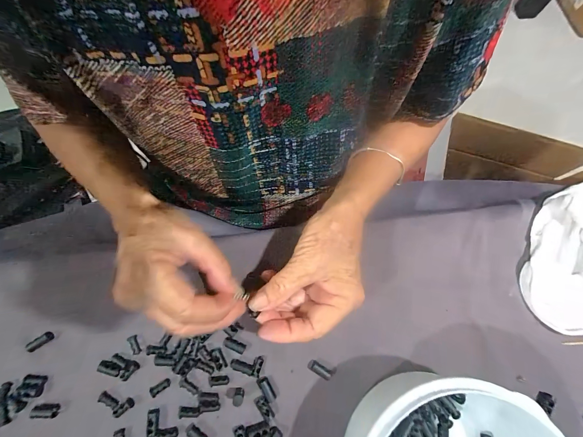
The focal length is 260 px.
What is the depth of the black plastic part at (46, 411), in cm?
21.9
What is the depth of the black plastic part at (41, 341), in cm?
23.4
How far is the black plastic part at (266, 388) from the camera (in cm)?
23.3
